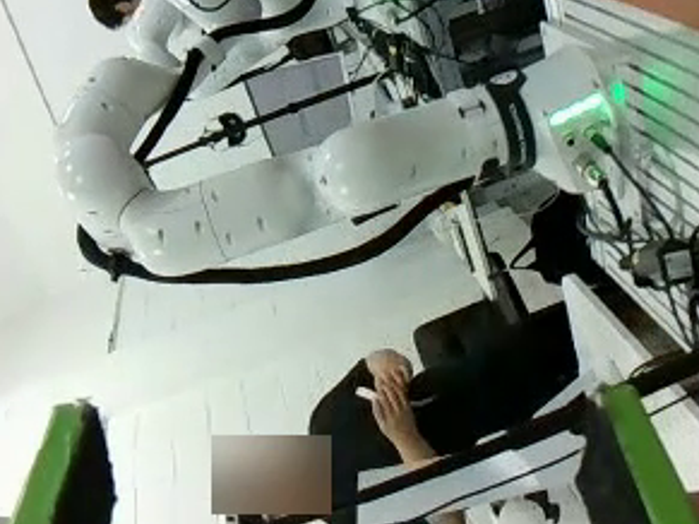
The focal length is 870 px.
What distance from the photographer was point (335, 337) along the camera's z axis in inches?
168.30

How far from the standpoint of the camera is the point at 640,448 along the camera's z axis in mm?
142

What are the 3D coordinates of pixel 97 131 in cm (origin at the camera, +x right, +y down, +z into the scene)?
(-32.2, -16.4, 107.1)

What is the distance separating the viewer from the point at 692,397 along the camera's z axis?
3.541ft

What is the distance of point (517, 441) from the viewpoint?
0.809m

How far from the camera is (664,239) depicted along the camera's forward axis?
3.461ft

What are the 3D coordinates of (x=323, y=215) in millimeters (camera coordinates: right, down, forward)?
(-33, -59, 1096)

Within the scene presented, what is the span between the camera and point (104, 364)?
4421 mm

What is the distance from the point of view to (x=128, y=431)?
3959 millimetres

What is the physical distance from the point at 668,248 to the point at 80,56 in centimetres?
437.7

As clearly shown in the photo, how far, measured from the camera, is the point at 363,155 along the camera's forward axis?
102.3cm

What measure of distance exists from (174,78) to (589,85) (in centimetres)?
55.5

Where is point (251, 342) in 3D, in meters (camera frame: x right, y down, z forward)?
(-0.495, 0.408, 4.369)

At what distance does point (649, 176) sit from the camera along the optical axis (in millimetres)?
1045

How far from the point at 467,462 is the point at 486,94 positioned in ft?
1.602
